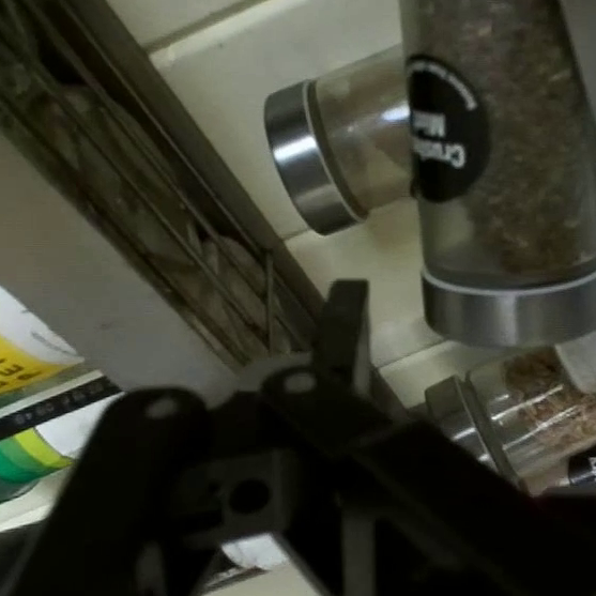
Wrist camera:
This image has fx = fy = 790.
How long is the label at <449, 130> from one end to the other (inches)?
~1.1 inches
Distance, the label at <449, 130> to the black-labelled jar at <502, 130> (inches)?
~0.4 inches
